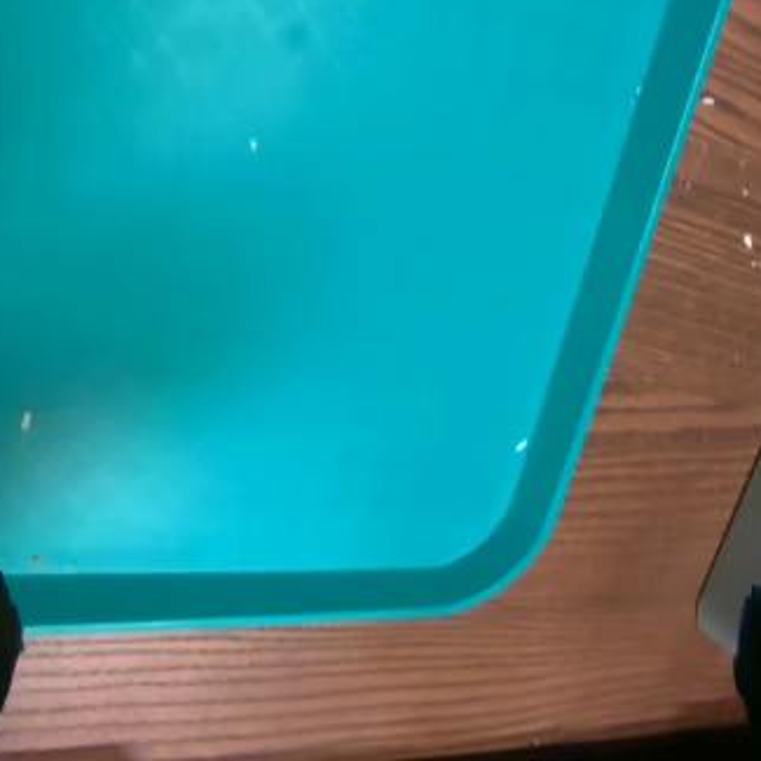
From the tips of the fingers, how far forward along the approach axis is the teal tray at (146, 209)? Answer in inches.

6.2

You're trying to reach the teal tray at (146, 209). Move left or right?

left

